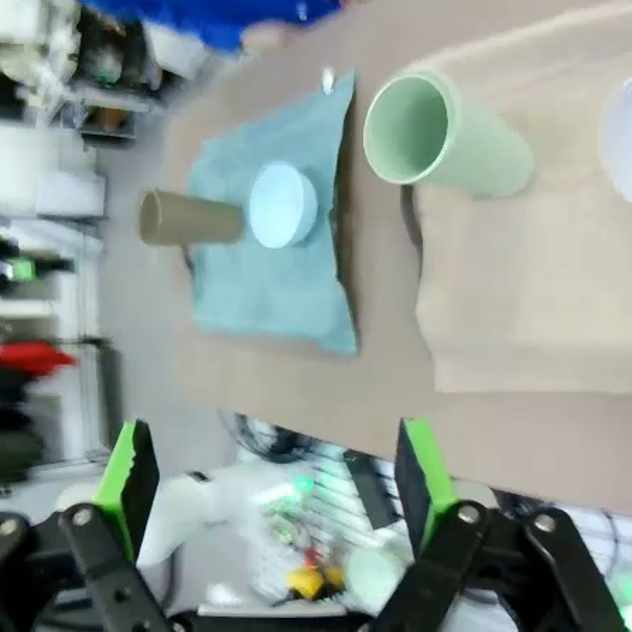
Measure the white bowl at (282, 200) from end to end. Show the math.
Actual size ≈ 11.1 cm
Opposite edges: (269, 246), (295, 168)
Size in pixels = √((295 − 269)² + (246 − 168)²) = 82 px
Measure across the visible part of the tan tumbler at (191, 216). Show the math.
Actual size ≈ 7.3 cm
Opposite edges: (191, 197), (191, 242)
Size in pixels = 242 − 197 = 45 px
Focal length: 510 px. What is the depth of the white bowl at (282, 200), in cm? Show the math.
Depth = focal length × actual size ÷ size in pixels = 510 × 11.1 ÷ 82 = 69.0 cm
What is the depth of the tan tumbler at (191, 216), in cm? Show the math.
Depth = focal length × actual size ÷ size in pixels = 510 × 7.3 ÷ 45 = 82.7 cm
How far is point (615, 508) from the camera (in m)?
0.370
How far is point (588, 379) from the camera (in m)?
0.401
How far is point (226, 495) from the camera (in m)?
0.911
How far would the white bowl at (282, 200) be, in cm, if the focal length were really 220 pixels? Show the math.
Depth = focal length × actual size ÷ size in pixels = 220 × 11.1 ÷ 82 = 29.8 cm
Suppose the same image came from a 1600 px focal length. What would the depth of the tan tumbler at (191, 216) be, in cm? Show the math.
Depth = focal length × actual size ÷ size in pixels = 1600 × 7.3 ÷ 45 = 259.6 cm
